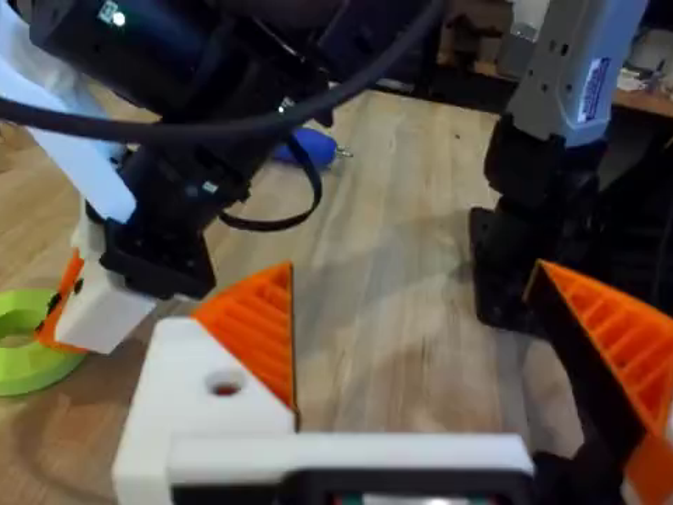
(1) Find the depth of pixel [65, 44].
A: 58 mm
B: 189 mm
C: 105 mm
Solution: B: 189 mm
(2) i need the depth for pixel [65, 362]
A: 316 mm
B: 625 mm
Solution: A: 316 mm
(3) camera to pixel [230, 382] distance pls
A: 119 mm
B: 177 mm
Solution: A: 119 mm
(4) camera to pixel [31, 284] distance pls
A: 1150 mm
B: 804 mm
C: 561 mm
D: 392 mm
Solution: D: 392 mm
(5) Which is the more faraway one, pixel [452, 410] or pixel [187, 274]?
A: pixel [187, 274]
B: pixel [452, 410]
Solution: B: pixel [452, 410]
